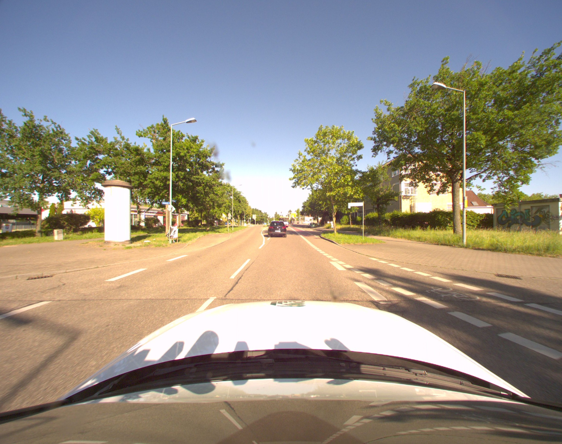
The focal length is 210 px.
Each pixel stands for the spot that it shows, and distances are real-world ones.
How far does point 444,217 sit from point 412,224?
4.29 m

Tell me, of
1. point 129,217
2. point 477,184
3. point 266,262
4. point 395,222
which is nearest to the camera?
point 266,262

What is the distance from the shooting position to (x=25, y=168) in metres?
14.3

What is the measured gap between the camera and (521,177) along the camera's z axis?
1438cm

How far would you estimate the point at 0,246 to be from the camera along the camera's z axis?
12597 millimetres

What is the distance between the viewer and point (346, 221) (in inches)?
2000

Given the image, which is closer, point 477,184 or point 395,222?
point 477,184

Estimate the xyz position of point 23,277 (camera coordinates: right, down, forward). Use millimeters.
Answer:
(-8040, 1725, 6457)

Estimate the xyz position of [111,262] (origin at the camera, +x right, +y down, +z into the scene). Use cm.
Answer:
(-703, 168, 851)

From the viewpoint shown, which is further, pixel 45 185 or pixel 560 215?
pixel 45 185

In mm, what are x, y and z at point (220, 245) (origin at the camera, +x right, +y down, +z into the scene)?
(-4329, 1669, 14124)

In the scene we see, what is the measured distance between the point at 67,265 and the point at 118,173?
12.2 meters

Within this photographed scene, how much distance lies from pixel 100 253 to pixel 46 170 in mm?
11466

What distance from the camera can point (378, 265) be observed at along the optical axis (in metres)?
7.59

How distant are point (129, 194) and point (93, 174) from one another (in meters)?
10.9

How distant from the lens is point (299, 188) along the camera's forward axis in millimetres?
20024

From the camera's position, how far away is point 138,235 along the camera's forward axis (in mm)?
20818

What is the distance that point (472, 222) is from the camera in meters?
20.4

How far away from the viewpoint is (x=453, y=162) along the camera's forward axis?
13866mm

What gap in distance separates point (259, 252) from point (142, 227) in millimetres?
28735

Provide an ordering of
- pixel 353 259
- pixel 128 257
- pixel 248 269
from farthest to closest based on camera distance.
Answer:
1. pixel 128 257
2. pixel 353 259
3. pixel 248 269

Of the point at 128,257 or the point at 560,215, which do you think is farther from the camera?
the point at 560,215

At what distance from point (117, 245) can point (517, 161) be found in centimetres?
2593
